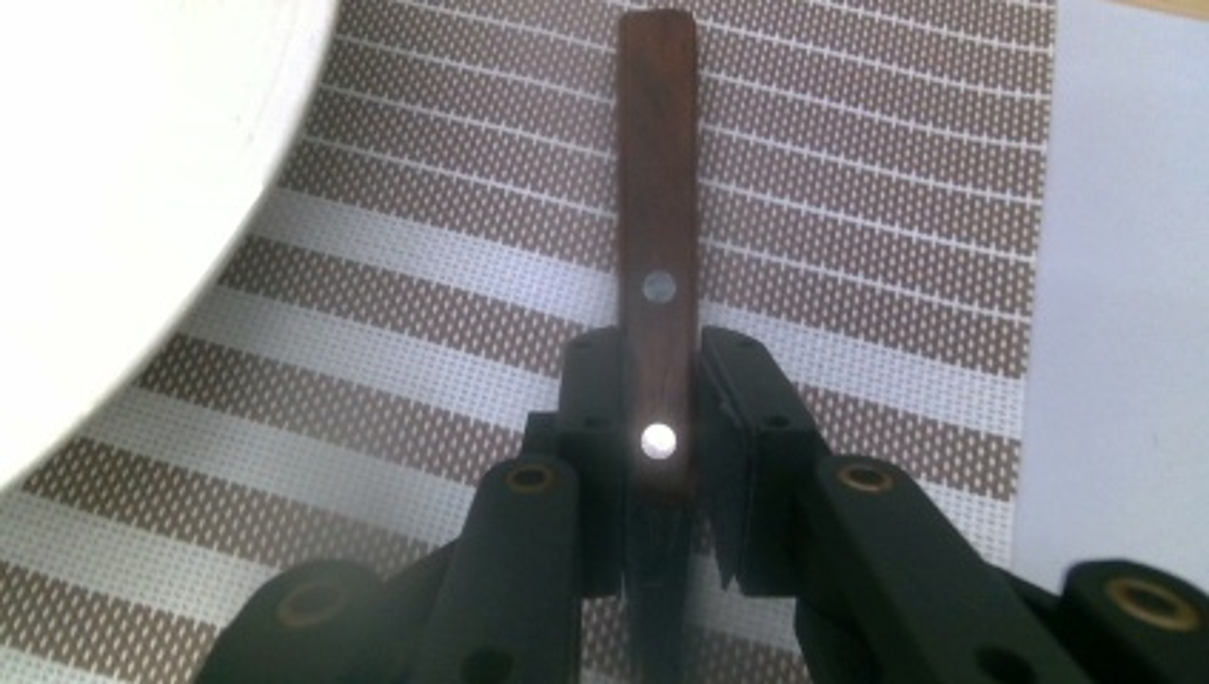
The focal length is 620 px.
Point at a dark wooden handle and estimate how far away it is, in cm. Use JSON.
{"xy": [657, 64], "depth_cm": 9.2}
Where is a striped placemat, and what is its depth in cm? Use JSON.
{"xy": [300, 440], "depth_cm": 11.0}
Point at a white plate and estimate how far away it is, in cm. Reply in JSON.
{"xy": [158, 86], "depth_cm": 10.8}
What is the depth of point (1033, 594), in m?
0.061
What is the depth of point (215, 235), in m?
0.083
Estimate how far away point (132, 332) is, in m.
0.079
